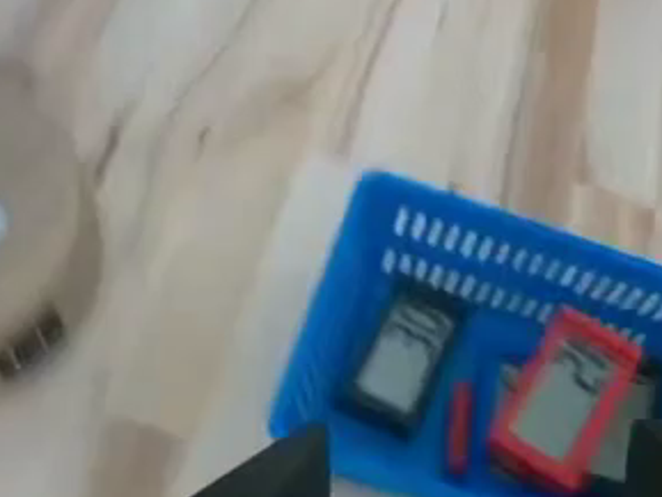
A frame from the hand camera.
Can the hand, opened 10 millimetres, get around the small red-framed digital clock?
no
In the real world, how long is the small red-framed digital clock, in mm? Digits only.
64
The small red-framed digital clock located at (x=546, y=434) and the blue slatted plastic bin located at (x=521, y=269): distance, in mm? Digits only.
72
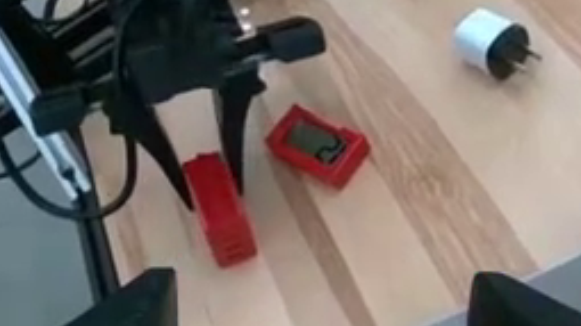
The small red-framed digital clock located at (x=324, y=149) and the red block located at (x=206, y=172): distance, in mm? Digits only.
77
